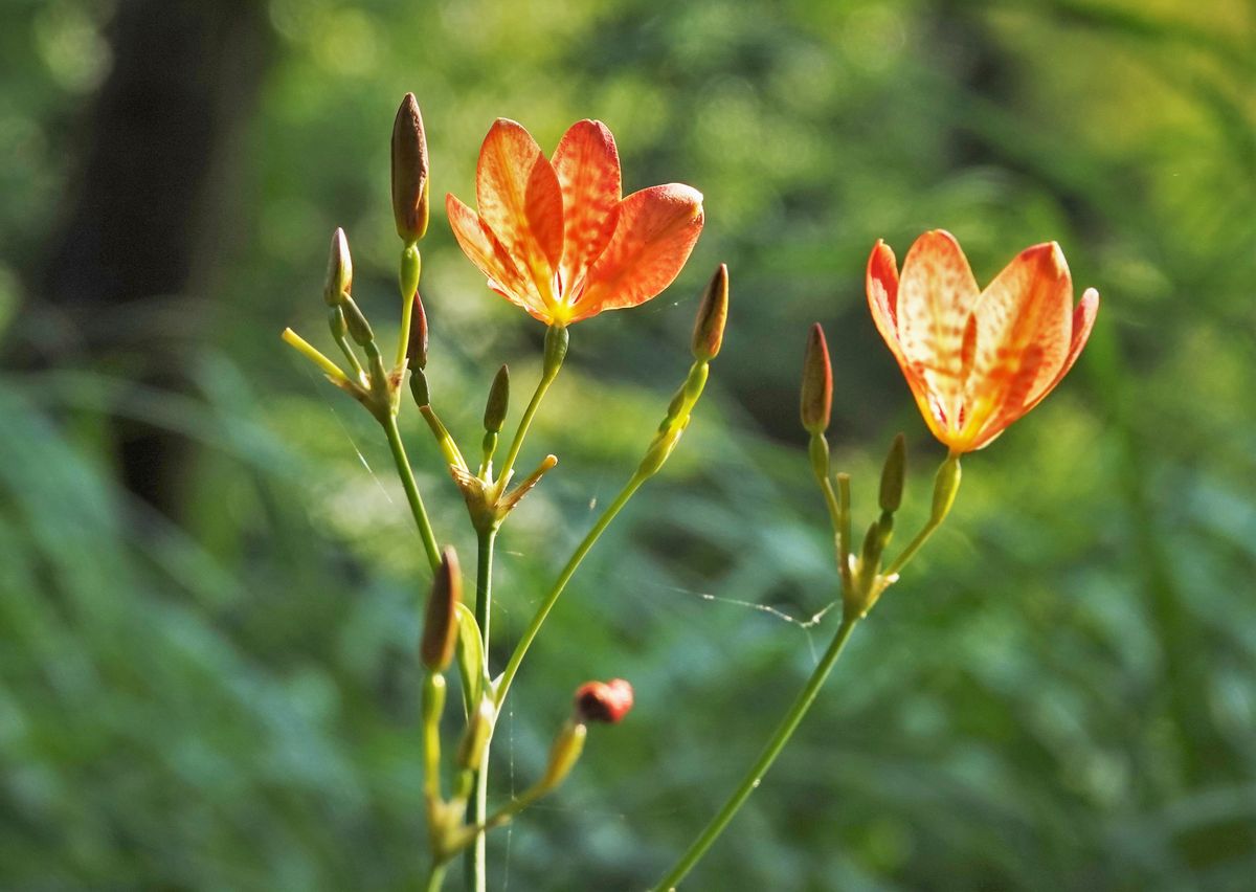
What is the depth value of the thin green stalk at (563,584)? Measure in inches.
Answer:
10.7 inches
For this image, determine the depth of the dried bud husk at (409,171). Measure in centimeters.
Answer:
29.9 centimeters
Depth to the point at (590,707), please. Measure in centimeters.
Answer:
27.4 centimeters
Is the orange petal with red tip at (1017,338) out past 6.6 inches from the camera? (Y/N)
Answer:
Y
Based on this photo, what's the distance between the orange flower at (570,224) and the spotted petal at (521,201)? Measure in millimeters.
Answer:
9 millimeters
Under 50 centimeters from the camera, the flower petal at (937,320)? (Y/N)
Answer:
Y
